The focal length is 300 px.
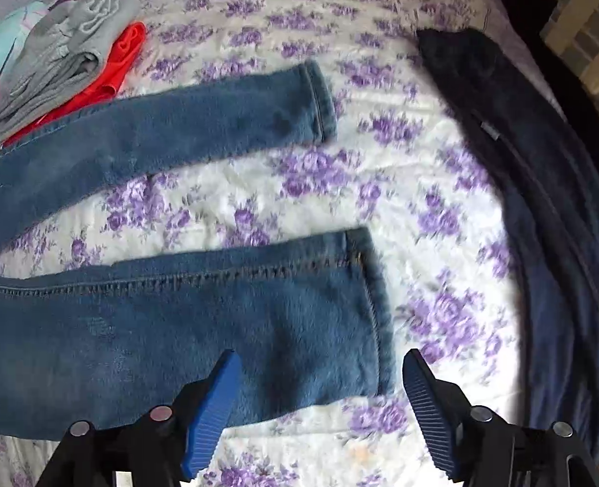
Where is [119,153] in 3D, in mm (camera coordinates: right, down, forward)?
(-160, -83, 225)

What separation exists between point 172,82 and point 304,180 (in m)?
0.200

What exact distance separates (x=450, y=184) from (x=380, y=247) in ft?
0.329

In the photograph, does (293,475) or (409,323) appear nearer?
(293,475)

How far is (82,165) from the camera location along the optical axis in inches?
8.69

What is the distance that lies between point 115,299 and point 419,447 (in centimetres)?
24.6

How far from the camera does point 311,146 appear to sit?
255 millimetres

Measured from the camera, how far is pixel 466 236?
230 millimetres

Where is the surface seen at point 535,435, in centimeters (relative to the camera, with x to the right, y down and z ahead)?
(6.6, 5.2, 5.2)

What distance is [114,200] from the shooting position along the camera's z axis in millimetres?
227

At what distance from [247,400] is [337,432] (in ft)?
0.212

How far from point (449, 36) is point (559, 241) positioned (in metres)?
0.350

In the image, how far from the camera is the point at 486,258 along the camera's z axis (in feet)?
0.734

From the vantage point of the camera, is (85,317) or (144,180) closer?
(85,317)

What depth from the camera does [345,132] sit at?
0.264 metres

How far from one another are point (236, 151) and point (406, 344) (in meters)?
0.198

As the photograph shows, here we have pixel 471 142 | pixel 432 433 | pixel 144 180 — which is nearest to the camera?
pixel 432 433

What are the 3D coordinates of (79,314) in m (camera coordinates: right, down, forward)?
(-0.172, 0.048, 0.183)

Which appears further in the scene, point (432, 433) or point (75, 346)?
point (75, 346)

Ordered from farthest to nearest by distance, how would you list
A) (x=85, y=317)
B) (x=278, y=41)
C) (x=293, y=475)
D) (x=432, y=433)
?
(x=278, y=41), (x=85, y=317), (x=293, y=475), (x=432, y=433)

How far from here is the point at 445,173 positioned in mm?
254

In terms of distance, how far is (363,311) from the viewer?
19.9 cm

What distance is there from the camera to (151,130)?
0.233 m
